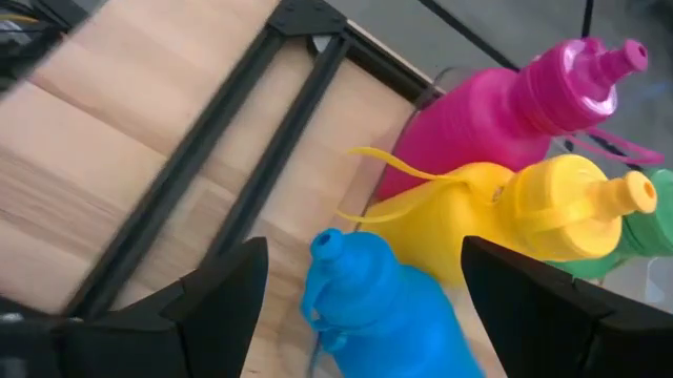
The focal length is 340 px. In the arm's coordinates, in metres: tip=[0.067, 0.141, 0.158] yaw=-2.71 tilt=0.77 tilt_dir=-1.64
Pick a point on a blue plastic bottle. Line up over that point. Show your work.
Blue plastic bottle: pixel (384, 314)
Going straight down, the gripper lands at: (323, 263)
Offset right in the image ~ 0.034 m
Offset up in the image ~ -0.021 m
Image right, in the arm's axes = (cos(yaw), sin(yaw)) = (cos(-2.71), sin(-2.71)) = (-0.908, -0.418)
Image up, in the arm's axes = (-sin(yaw), cos(yaw)) = (0.418, -0.908)
Move = offset right * image right + offset up * image up = 0.034 * (-0.908, -0.418) + (-0.021) * (0.418, -0.908) = (-0.040, 0.005) m
Goal = tip + move = (0.067, 0.141) + (-0.040, 0.005) = (0.027, 0.146) m
Length of the move = sqrt((-0.040)**2 + 0.005**2) = 0.040 m
Lined up before moving (within 0.02 m)? 0.040 >= 0.02, so no
